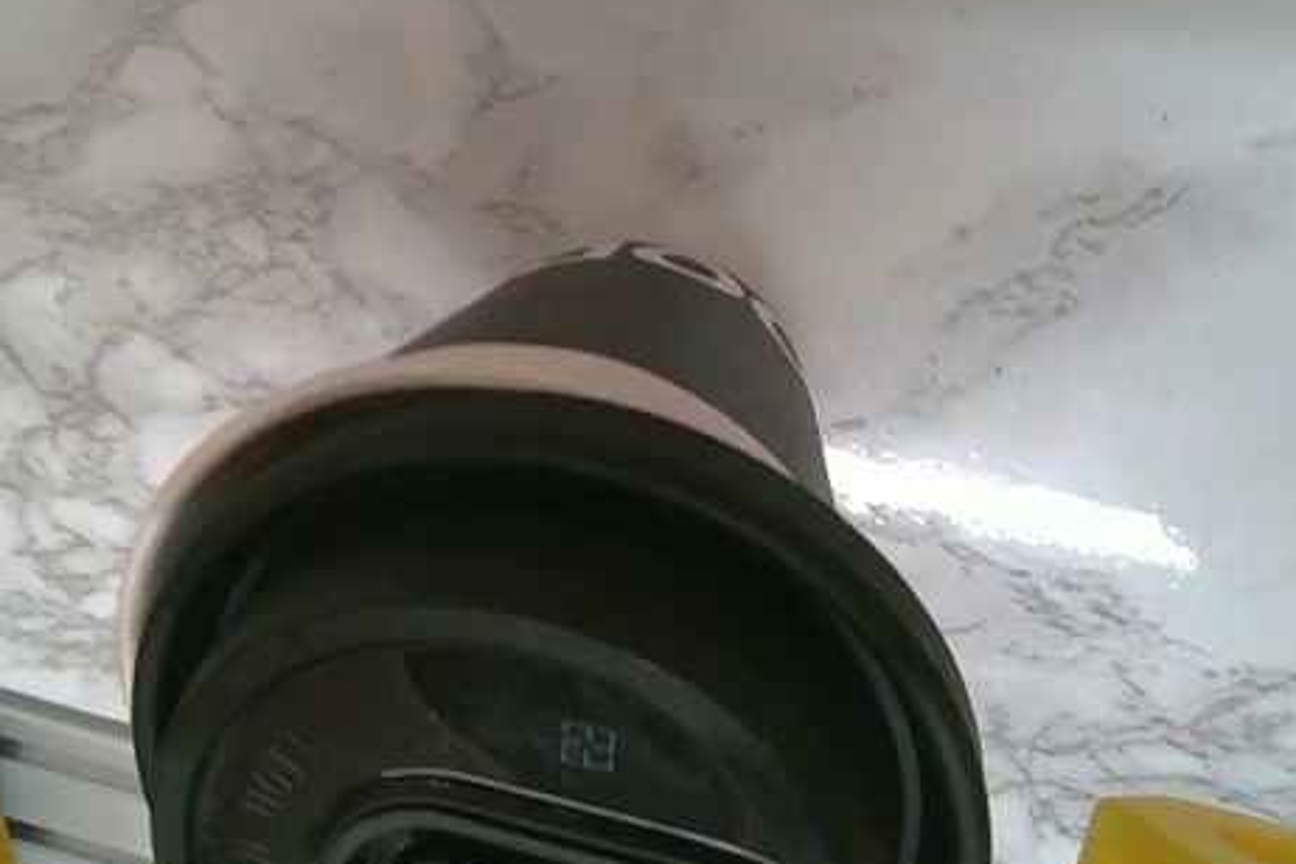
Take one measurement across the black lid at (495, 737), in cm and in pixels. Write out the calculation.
Real span ≈ 8.6 cm
Opposite edges: (136, 737), (972, 737)
Span in pixels = 972 − 136 = 836 px
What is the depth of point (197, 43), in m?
0.213
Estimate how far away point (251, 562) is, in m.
0.117
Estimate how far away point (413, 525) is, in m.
0.106
